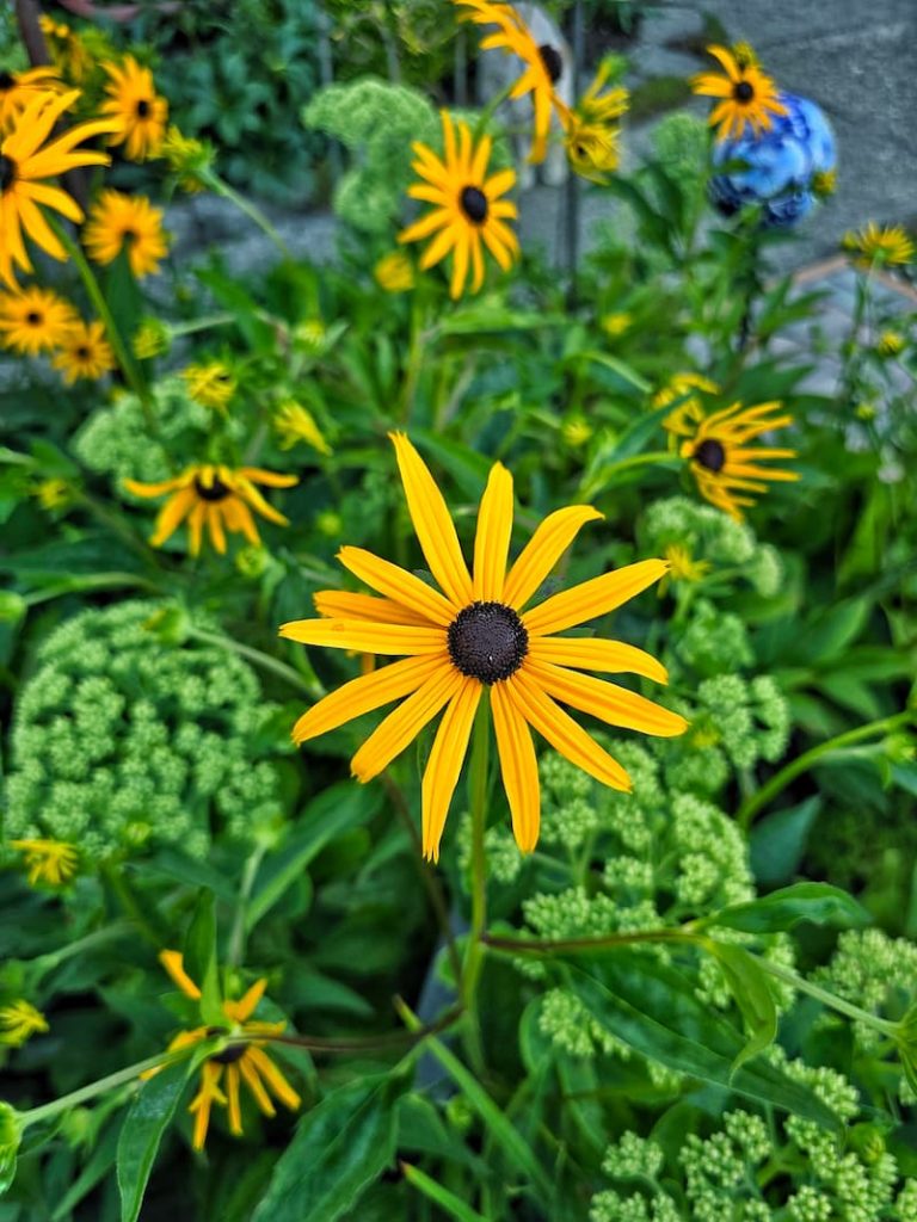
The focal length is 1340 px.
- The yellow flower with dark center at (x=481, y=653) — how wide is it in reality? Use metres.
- Around 0.081 metres
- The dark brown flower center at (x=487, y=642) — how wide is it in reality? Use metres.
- Around 0.017 metres
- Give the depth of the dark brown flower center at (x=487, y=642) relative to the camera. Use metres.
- Around 0.282 metres
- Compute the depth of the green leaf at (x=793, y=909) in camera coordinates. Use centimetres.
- Around 29.3 centimetres
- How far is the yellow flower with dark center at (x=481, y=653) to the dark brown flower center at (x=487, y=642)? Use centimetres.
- Around 0.3 centimetres
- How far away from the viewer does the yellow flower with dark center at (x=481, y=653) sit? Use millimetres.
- Around 281 millimetres
